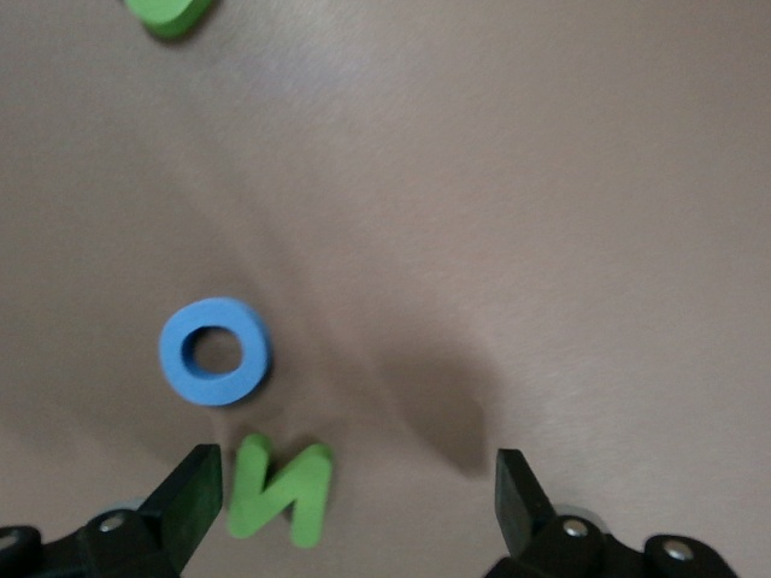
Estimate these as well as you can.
Query: From the wrist camera view, how far is the small green letter at (170, 18) from the fingertips?
Result: 15cm.
